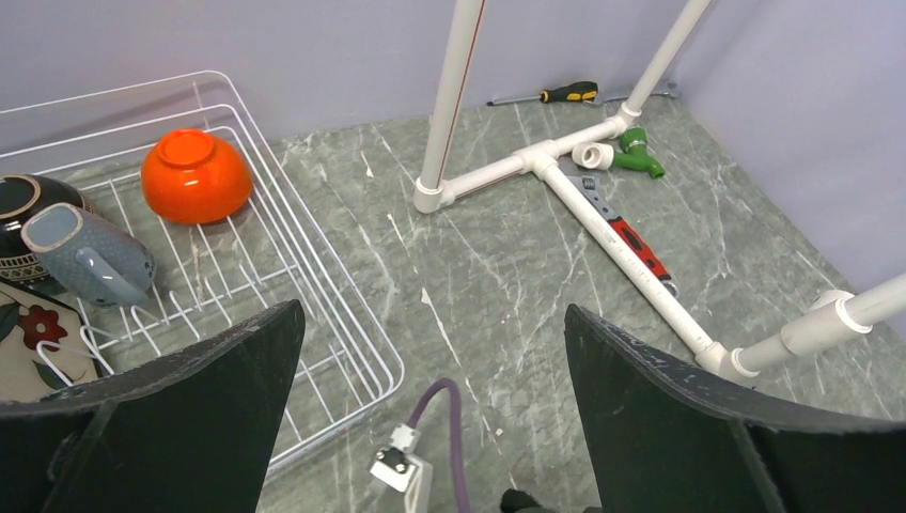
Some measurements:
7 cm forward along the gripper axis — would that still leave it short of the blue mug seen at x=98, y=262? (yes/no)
Yes.
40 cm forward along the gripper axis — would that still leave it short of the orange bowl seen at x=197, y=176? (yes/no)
No.
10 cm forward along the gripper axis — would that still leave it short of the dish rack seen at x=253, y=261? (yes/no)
Yes.
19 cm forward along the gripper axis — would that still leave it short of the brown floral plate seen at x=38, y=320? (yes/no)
No.
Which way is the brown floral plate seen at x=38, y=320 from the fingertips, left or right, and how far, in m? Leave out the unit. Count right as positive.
-0.330
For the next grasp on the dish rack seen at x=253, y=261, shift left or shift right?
left
